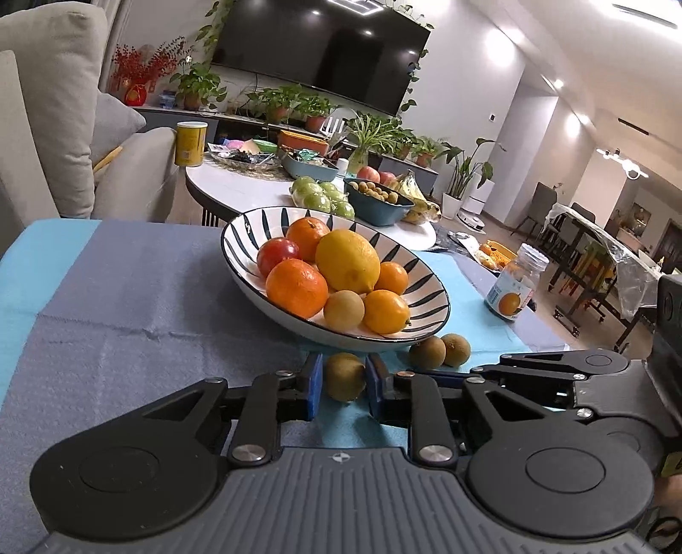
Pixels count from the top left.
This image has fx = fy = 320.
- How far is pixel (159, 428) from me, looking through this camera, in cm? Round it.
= 6
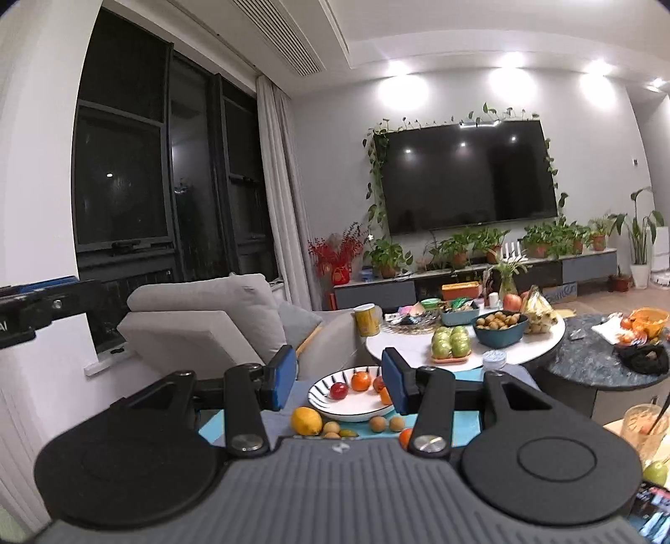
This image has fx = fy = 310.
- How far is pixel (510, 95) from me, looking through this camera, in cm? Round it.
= 229
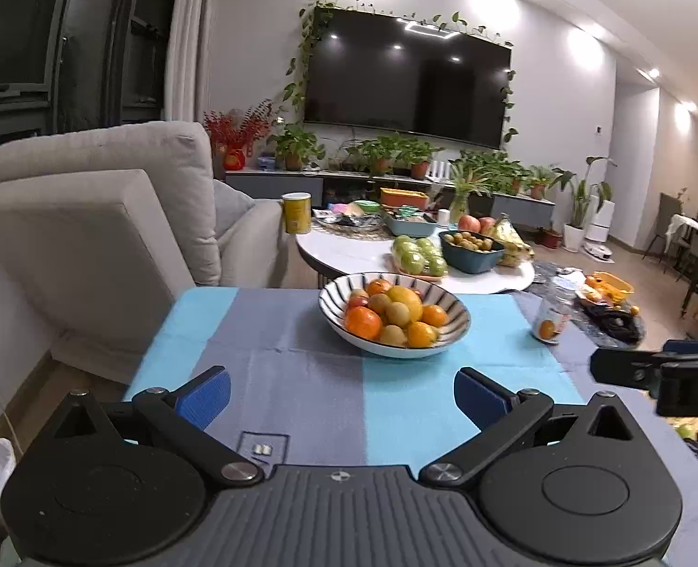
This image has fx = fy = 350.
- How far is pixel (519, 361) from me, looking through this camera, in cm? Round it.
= 39
